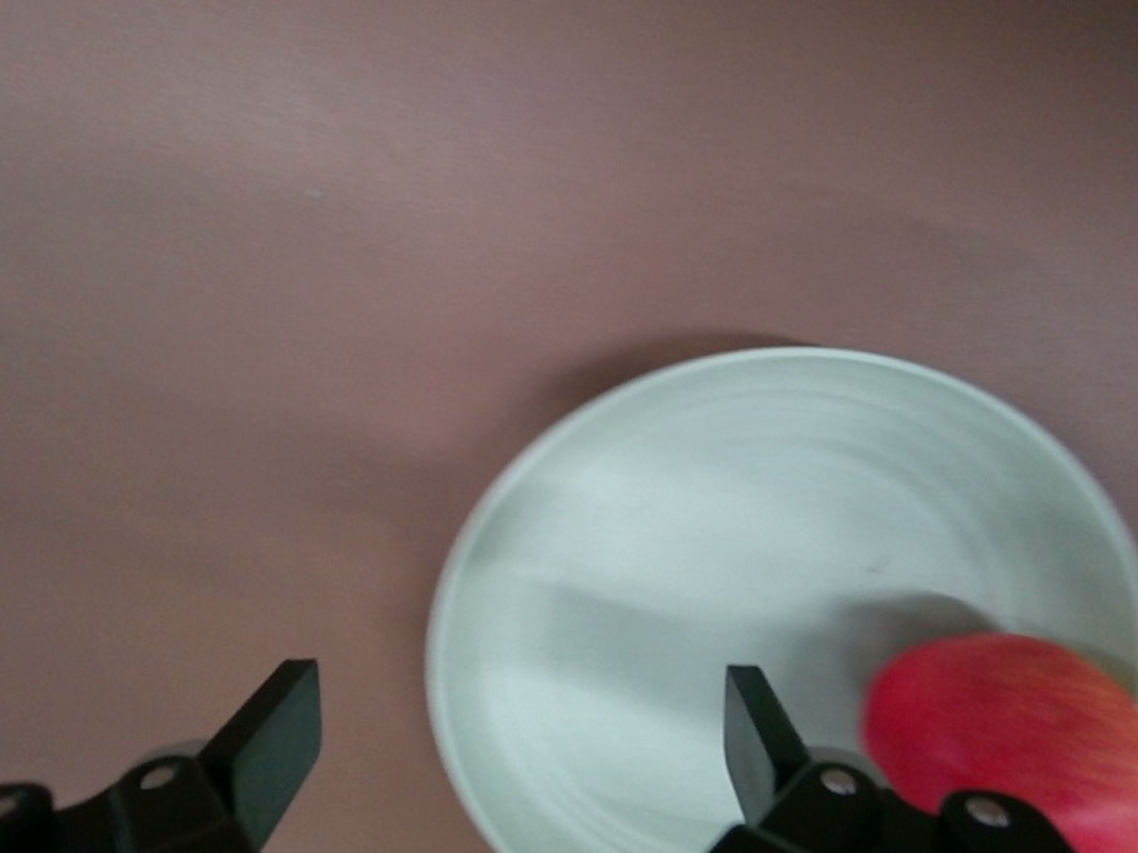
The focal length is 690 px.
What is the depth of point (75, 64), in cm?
22.1
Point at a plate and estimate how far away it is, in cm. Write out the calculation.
Pixel: (804, 514)
Edges: (430, 705), (1076, 462)
Span in pixels = √((1076 - 430)² + (705 - 462)²) = 690 px
Physical span ≈ 21.3 cm
Distance = focal length · physical span / span in pixels = 690 · 21.3 / 690 = 21.3 cm
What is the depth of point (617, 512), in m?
0.231
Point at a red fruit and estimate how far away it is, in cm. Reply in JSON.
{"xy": [998, 711], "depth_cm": 18.4}
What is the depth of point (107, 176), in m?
0.228
